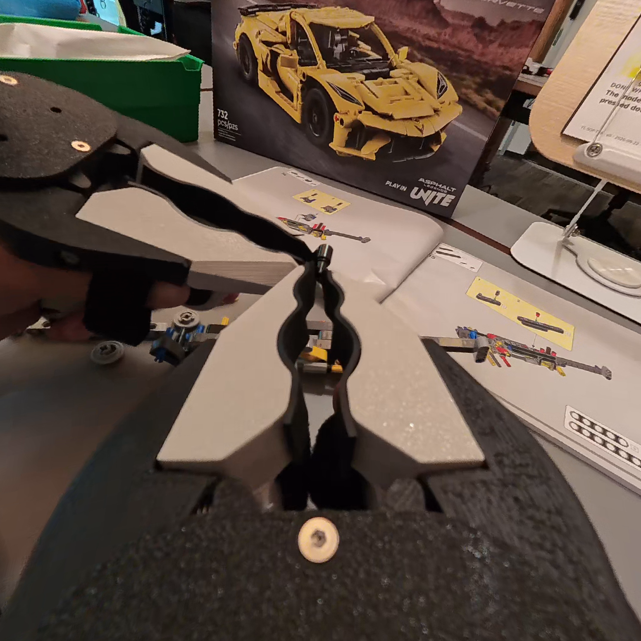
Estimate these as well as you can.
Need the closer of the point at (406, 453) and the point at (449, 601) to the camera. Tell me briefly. Should be the point at (449, 601).
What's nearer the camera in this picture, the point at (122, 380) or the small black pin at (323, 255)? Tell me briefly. That's the small black pin at (323, 255).
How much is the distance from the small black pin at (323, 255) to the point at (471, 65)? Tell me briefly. roughly 0.361 m
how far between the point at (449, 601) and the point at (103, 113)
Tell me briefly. About 0.200 m apart.
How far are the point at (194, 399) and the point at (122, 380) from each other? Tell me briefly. Roughly 0.167 m.
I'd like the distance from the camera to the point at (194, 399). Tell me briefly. The point at (194, 399) sits about 0.078 m away.
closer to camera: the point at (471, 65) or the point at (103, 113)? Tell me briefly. The point at (103, 113) is the nearer one.
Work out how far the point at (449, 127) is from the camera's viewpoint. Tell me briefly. Estimated at 0.391 m.
